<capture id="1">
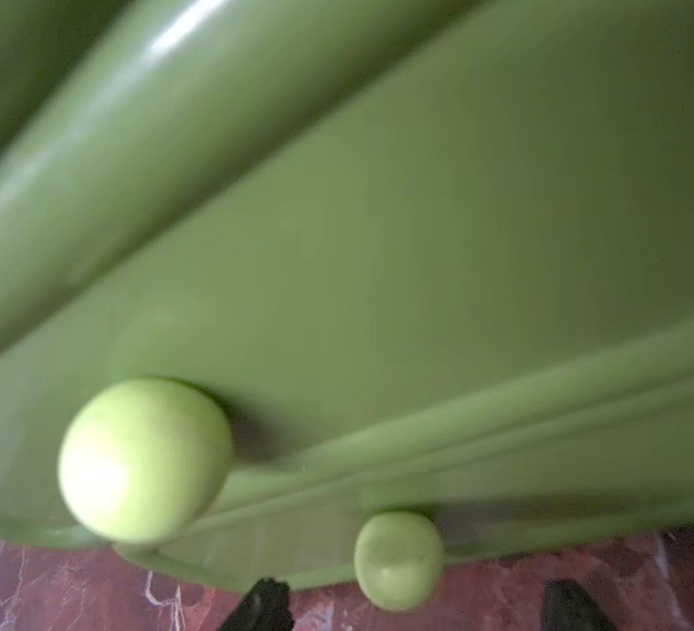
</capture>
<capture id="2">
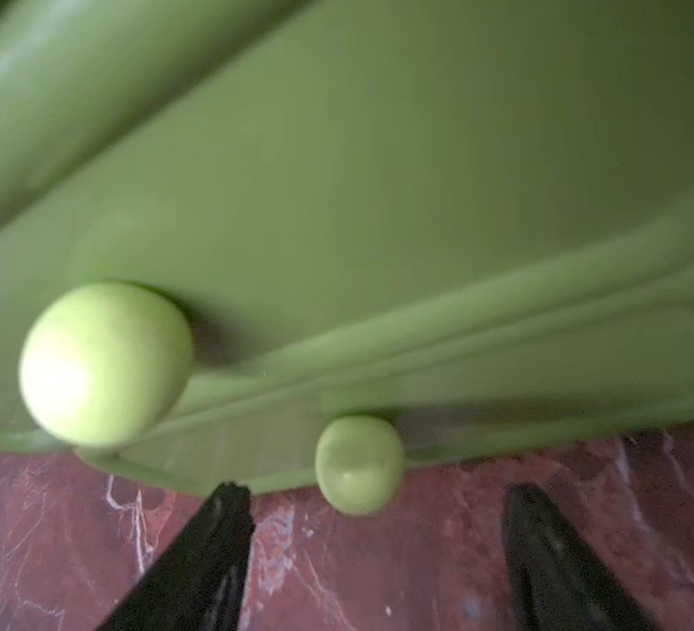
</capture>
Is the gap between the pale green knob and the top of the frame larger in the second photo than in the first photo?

No

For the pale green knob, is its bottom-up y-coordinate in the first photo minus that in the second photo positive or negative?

Negative

